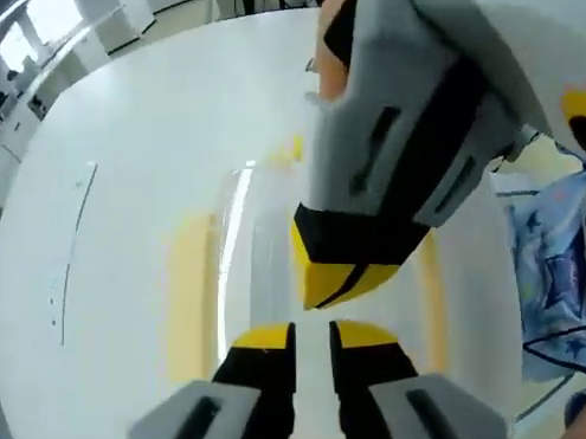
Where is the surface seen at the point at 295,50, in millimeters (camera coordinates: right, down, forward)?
(-1, -291, 361)

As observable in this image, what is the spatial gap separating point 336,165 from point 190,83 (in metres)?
0.42

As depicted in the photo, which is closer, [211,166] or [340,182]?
[340,182]

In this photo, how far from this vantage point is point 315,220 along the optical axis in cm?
7.9

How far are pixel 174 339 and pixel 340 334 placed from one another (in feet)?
0.63

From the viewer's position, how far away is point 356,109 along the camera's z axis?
2.12 inches

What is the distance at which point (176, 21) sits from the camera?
8.181ft

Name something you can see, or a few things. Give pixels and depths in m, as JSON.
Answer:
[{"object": "white table", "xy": [126, 160], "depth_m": 0.311}]

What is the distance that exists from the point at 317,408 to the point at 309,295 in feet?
0.48

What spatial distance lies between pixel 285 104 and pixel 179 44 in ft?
1.40

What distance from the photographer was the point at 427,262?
203mm

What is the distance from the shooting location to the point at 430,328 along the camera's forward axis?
0.18 meters

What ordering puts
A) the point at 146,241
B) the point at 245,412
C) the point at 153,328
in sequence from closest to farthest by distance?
the point at 245,412, the point at 153,328, the point at 146,241

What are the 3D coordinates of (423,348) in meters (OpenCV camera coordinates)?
(0.109, 0.114, 0.174)

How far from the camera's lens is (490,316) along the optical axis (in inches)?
6.69

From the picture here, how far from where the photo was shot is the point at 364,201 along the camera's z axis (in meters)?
0.07

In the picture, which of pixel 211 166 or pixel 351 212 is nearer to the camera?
pixel 351 212

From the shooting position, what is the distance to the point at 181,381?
18.6cm
